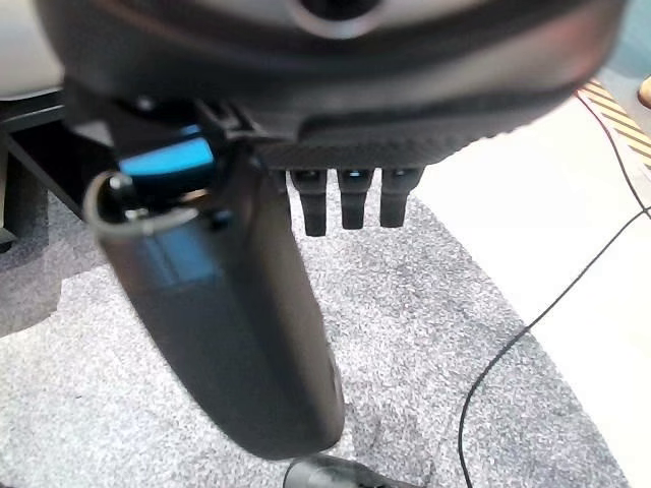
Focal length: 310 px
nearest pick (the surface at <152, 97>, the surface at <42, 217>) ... The surface at <152, 97>
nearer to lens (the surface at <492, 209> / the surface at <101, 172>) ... The surface at <101, 172>
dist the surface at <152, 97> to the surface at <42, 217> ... 63.2 cm
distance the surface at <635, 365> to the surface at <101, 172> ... 82.7 cm
